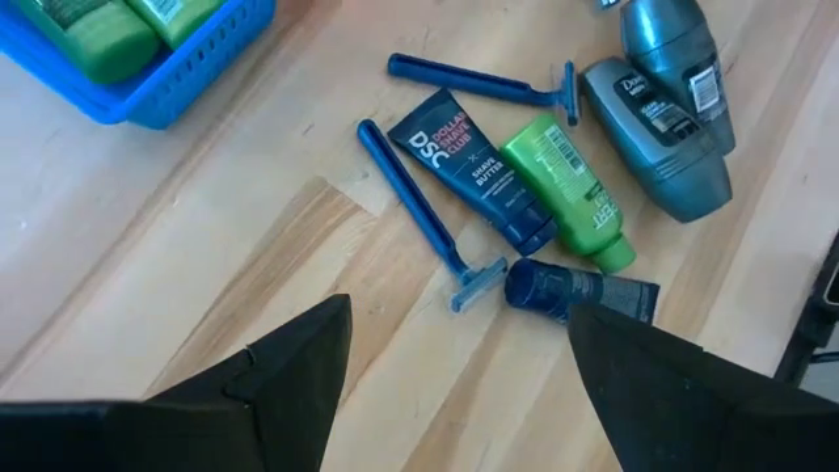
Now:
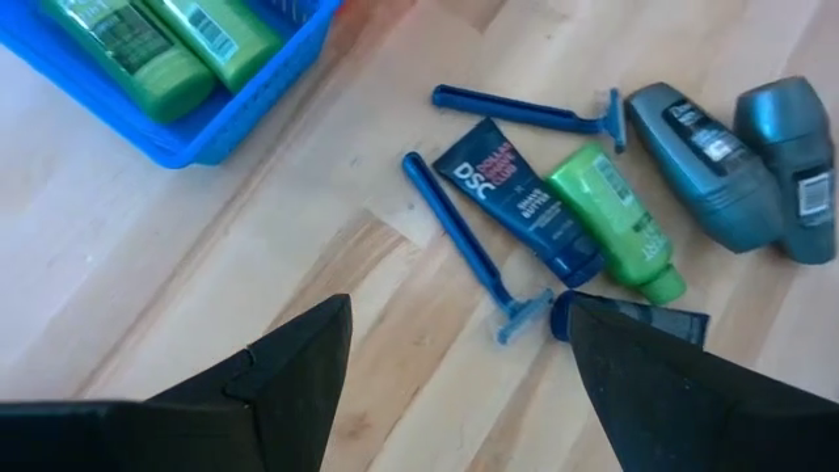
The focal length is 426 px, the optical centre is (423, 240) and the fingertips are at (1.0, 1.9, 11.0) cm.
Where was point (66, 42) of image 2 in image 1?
out of view
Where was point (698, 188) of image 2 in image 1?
[646, 158]
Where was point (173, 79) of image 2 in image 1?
[111, 36]
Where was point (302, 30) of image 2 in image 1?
out of view
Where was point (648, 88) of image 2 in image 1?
[601, 62]
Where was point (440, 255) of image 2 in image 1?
[394, 223]
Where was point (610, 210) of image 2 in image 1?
[562, 179]
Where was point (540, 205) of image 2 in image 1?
[494, 173]
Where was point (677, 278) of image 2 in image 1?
[627, 246]
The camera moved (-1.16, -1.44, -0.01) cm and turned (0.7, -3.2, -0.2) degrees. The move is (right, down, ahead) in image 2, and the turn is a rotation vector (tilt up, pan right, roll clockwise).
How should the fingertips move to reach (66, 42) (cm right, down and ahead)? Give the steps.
In image 1: out of view, so can't triangulate
Estimated depth ≈ 21.1 cm
Right of the camera ≈ -17.9 cm
Down from the camera ≈ -9.9 cm
Offset = (right, down, depth) - fingertips = (-17.9, -9.9, 21.1) - (1.0, 1.9, 11.0) = (-18.9, -11.8, 10.1) cm
Between the fingers? no
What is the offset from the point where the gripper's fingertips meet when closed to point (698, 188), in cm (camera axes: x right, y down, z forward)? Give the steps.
In image 1: (646, 158)
Lens distortion: small
With the camera's turn undone = (646, 158) rotated by (-0.7, 3.2, 0.2) degrees = (677, 162)
Shift in y = 162 - 188 = -26 px
Pixels from centre = 162 - 240 = -78 px
Depth = (focal length × move down - pixels from centre × move ahead) / shift = (426 × (-1.44) - (-78) × (-0.01)) / (-26) = (-613.44 - 0.78) / (-26) = -614.22 / (-26) = 23.6 cm
Right of the camera ≈ 15.4 cm
Down from the camera ≈ -2.9 cm
Offset = (right, down, depth) - fingertips = (15.4, -2.9, 23.6) - (1.0, 1.9, 11.0) = (14.4, -4.8, 12.6) cm
Between the fingers? no
